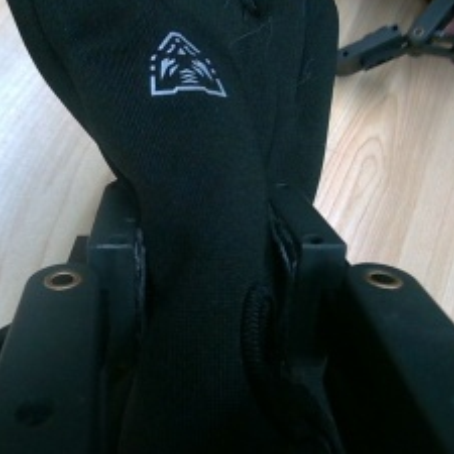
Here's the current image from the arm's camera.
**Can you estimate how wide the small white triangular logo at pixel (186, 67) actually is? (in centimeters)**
1.4 centimeters.

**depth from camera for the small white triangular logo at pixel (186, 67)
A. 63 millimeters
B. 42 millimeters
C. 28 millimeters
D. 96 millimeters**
D. 96 millimeters

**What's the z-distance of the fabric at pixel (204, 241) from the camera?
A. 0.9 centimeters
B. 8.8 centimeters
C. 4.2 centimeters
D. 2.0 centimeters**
B. 8.8 centimeters

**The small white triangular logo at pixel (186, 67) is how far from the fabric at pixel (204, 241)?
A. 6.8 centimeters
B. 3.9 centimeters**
B. 3.9 centimeters

